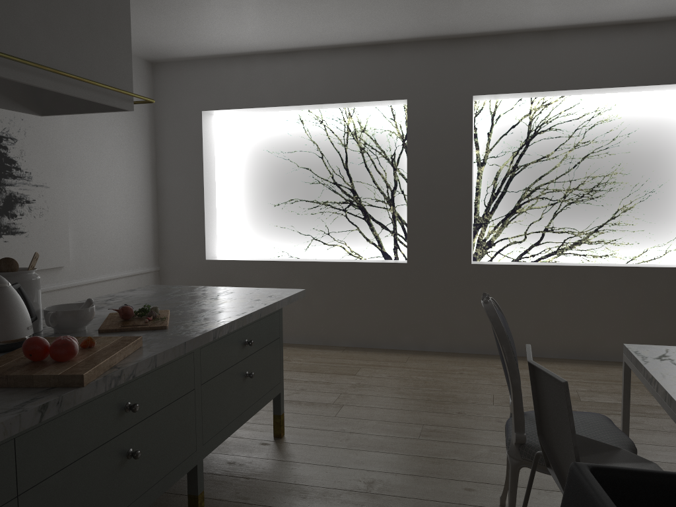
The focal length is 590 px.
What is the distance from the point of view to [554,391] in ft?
4.52

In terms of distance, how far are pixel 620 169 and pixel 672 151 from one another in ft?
1.24

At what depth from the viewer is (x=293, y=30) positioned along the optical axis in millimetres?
4121

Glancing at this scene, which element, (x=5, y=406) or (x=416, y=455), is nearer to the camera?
(x=5, y=406)

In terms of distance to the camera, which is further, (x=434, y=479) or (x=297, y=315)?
(x=297, y=315)

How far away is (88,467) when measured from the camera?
1.51 metres

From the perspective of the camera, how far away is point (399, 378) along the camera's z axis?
152 inches

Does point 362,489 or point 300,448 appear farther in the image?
point 300,448

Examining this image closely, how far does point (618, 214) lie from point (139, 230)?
12.6 ft

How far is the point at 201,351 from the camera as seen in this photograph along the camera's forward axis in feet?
6.80

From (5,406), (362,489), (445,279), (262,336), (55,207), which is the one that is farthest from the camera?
(445,279)

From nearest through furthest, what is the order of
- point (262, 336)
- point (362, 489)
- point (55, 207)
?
point (362, 489) < point (262, 336) < point (55, 207)

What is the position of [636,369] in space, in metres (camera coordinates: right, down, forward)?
(1.06, 0.41, 2.09)

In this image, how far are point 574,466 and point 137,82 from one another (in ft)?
15.0

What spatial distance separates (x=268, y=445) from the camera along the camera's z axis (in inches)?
109

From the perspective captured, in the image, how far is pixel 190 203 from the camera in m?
5.03

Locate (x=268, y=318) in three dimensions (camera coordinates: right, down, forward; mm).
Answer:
(-319, 298, 2682)

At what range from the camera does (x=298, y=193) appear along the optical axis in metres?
5.20

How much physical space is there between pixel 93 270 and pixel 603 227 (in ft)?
12.8

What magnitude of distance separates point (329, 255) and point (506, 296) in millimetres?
1576

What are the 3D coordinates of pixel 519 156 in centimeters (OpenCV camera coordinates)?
(145, -78, 469)

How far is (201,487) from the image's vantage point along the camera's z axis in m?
2.09

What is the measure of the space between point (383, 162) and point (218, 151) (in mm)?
1548
